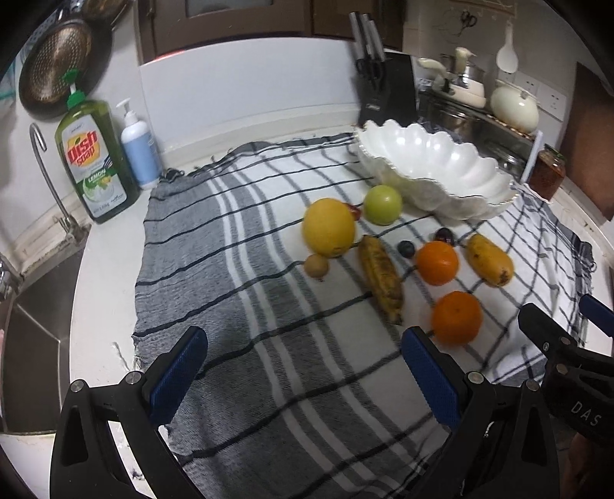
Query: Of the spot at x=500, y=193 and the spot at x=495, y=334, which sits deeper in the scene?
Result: spot at x=500, y=193
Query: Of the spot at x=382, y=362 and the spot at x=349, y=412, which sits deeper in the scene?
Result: spot at x=382, y=362
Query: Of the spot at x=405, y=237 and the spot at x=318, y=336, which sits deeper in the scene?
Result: spot at x=405, y=237
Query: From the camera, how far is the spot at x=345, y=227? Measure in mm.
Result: 216
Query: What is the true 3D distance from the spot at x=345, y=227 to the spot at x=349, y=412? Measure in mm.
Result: 159
